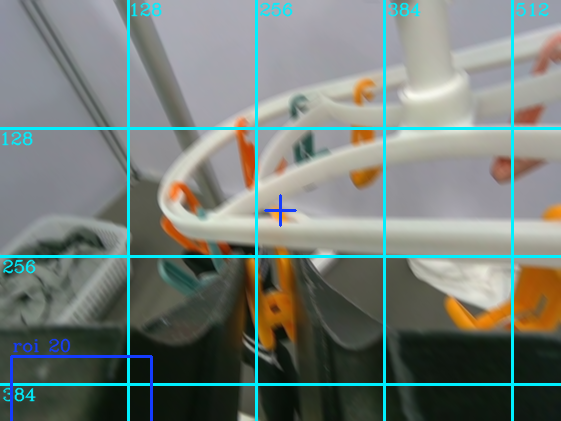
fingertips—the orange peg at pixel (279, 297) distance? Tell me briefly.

About 1.7 cm.

